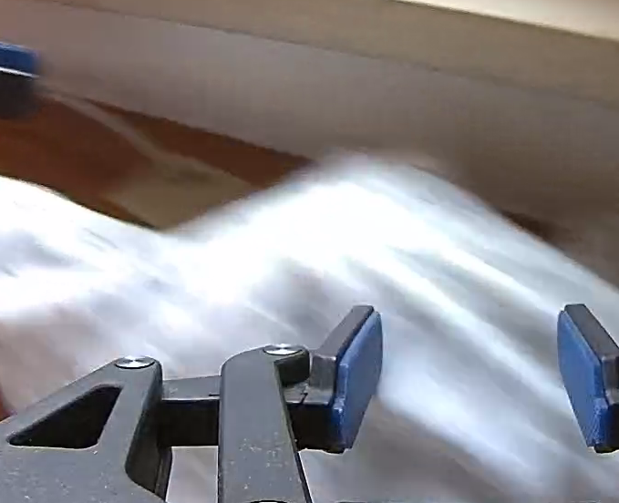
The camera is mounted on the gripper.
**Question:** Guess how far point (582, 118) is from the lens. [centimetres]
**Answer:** 29.7

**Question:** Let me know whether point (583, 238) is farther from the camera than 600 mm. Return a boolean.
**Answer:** False

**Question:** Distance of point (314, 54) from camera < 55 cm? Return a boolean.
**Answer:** True

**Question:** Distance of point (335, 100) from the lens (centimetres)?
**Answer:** 35.5

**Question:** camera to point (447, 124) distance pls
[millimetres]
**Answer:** 333

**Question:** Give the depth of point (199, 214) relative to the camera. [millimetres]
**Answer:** 327

